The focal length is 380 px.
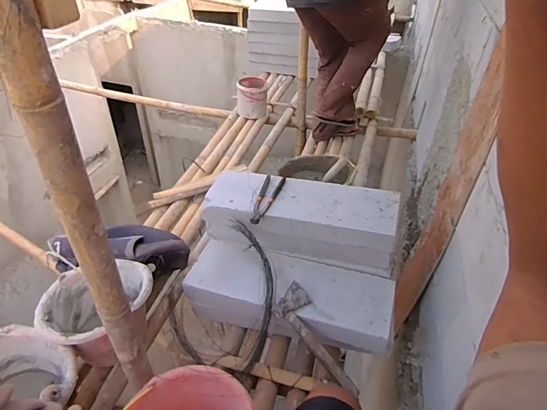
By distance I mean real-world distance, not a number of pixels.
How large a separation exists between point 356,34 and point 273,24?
1.165 meters

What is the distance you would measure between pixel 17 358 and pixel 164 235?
52.9 cm

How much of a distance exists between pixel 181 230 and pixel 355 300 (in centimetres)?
80.6

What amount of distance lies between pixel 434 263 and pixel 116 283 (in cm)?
93.8

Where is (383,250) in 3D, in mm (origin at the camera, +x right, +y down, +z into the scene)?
(311, 128, 1064)

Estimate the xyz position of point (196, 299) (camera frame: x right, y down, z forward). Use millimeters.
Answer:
(-233, 287, 1142)

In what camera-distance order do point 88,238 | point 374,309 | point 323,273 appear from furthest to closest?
point 323,273 → point 374,309 → point 88,238

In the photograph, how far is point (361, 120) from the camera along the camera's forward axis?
2.205 metres

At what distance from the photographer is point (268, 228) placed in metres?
1.143

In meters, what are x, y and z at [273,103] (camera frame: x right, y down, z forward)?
(0.002, -0.675, 2.506)

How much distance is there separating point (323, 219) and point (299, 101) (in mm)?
1400

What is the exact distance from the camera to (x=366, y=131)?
2205 millimetres

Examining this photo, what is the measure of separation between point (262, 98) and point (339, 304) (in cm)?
156.8

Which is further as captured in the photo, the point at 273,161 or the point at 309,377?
the point at 273,161

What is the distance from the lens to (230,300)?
3.601 feet

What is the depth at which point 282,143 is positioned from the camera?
7.965ft

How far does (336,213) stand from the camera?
3.646 feet

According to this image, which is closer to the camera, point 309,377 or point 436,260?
point 309,377

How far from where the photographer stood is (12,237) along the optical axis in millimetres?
2289

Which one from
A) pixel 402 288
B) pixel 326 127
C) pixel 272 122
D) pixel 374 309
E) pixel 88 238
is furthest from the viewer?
pixel 272 122

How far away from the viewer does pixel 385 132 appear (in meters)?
2.381

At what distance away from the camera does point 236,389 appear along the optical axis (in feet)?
2.717

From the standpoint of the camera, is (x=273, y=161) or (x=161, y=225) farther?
(x=273, y=161)
